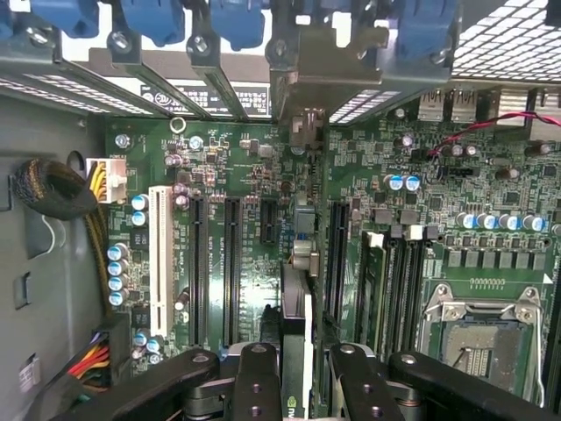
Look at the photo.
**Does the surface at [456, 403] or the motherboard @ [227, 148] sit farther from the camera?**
The motherboard @ [227, 148]

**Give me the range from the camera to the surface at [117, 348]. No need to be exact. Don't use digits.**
Nineteen centimetres

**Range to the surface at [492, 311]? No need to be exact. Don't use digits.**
Twenty-one centimetres

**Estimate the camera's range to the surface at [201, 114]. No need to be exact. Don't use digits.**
Eighteen centimetres

